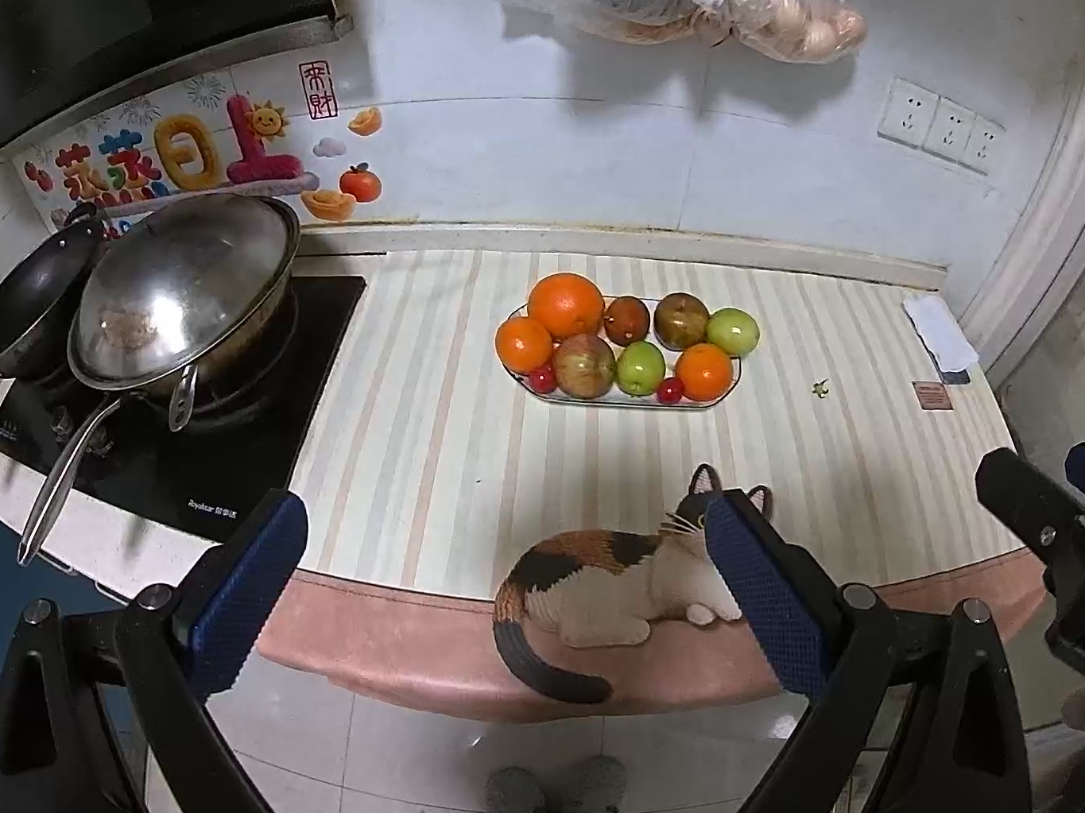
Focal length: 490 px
In a per-half count of items, which half's total, right or left, does the oval white plate @ [727, 393] not add to?
left
If this photo were rotated a quarter turn clockwise, would the red apple end up below or above the lidded wok?
below
In which direction, right or left, would the oval white plate @ [727, 393] travel across the frame if it were taken away from the middle?
right
If sunlight bounced off a mirror at the lidded wok and landed on the red apple, which way in the frame would the reflected light travel, right or left?
right
